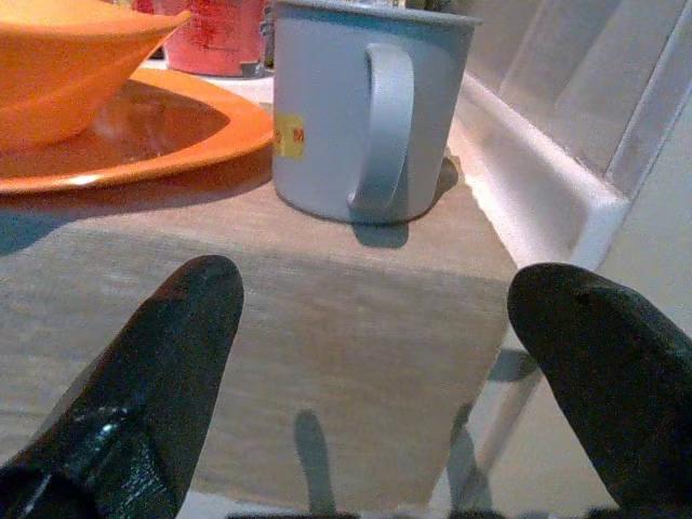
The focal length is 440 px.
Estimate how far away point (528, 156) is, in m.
0.209
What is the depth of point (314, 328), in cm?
17.6
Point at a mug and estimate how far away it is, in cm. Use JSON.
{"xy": [347, 121], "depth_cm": 15.6}
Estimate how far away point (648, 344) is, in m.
0.066
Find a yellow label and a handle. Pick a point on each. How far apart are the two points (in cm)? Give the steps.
Yellow label: at (289, 127), depth: about 17.2 cm
Handle: at (390, 64), depth: about 13.4 cm
Gap across the image: about 3.7 cm
Depth gap = 17.2 - 13.4 = 3.8 cm
Total distance = sqrt(gap across the image^2 + depth gap^2) = sqrt(3.7^2 + 3.8^2) = 5.3 cm
